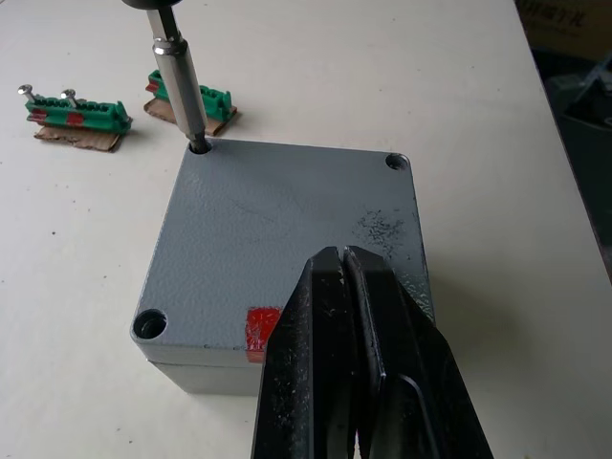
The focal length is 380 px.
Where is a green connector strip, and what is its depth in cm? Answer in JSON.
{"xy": [48, 110], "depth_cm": 19.4}
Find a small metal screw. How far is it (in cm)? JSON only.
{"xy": [69, 95], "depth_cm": 18.7}
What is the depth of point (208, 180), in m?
0.123
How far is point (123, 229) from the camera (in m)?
0.175
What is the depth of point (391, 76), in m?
0.260
